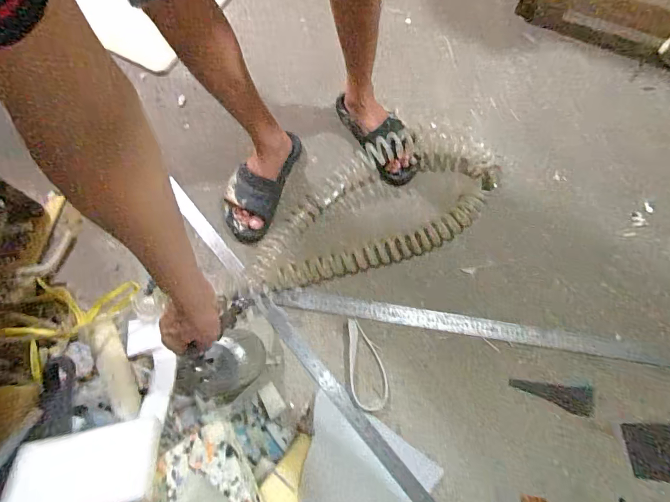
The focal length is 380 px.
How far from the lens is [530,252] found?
2.778ft

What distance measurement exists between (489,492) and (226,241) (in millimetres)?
700

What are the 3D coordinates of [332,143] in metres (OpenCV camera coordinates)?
(-0.007, -0.255, 0.914)

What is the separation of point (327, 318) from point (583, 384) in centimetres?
52.5

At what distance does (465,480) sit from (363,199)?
59.3 cm

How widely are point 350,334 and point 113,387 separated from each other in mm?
439

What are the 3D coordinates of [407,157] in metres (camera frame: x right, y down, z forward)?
(0.164, -0.213, 0.872)

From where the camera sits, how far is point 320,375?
749 mm

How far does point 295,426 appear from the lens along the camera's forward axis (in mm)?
709

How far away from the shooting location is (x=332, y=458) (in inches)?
27.18

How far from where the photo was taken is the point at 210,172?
0.82m

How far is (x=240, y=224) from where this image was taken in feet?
2.71

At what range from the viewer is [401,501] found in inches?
26.74

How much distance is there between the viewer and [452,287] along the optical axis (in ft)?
2.67

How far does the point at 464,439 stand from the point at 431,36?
98.9cm

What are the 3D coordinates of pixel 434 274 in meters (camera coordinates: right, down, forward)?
(0.213, 0.051, 0.827)

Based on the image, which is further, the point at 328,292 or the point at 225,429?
the point at 328,292

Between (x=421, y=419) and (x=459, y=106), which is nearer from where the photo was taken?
(x=421, y=419)

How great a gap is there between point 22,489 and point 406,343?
0.62 meters

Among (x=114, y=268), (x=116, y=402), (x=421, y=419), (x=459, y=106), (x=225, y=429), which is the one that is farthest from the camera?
(x=459, y=106)

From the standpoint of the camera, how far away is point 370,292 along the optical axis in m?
0.80

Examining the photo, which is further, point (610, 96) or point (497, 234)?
point (610, 96)

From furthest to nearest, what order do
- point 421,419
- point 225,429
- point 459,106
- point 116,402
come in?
point 459,106
point 421,419
point 116,402
point 225,429
